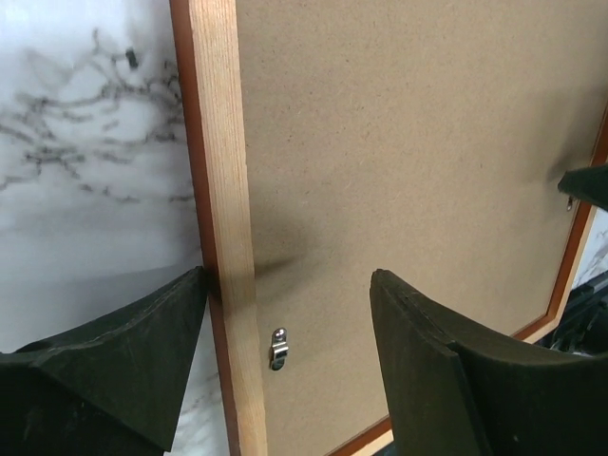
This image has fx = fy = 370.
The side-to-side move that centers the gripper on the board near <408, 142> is 5.7 cm to the right.
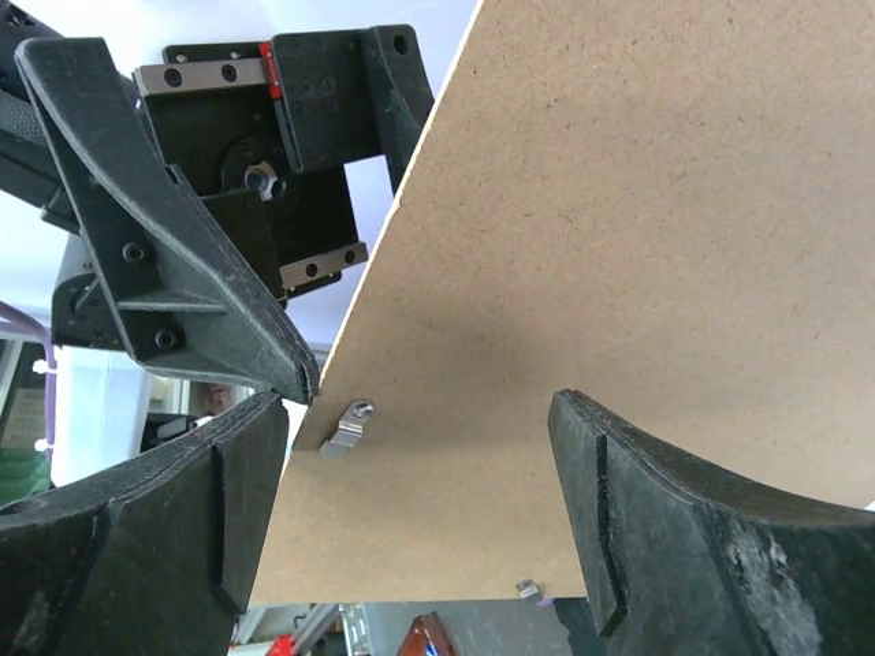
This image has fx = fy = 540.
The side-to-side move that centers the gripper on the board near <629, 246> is 5.7 cm to the right.
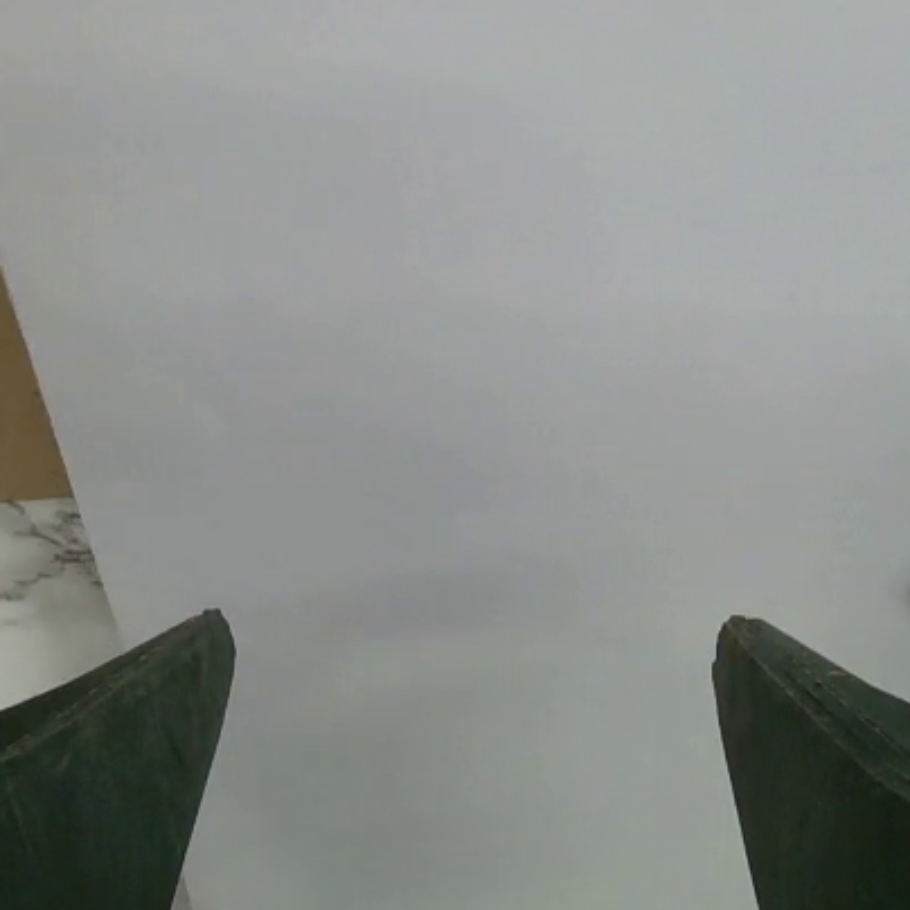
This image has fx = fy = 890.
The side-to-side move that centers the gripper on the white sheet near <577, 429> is 2.3 cm to the right.
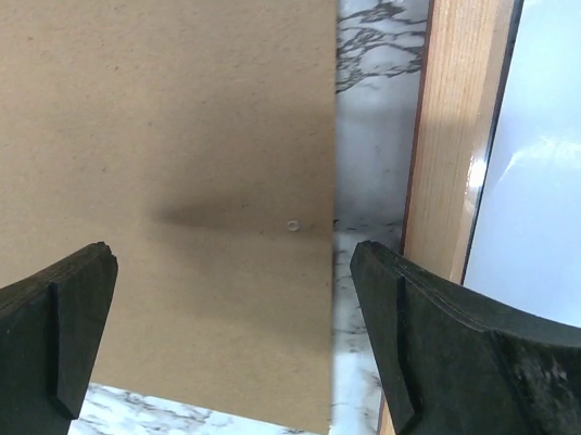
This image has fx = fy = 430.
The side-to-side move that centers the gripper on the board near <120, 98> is 4.1 cm to the left.
